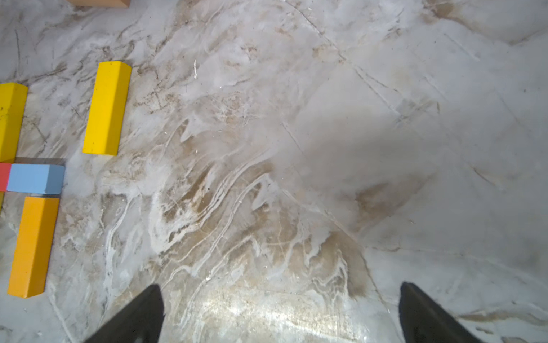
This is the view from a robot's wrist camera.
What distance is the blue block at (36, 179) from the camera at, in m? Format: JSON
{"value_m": 0.262}
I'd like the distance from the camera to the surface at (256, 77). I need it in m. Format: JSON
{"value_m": 0.216}
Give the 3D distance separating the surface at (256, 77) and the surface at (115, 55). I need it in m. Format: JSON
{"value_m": 0.174}
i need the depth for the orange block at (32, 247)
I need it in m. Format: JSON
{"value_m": 0.254}
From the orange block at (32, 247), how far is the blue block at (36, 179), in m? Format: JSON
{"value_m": 0.063}
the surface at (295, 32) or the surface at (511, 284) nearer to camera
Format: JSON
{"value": "surface at (511, 284)"}
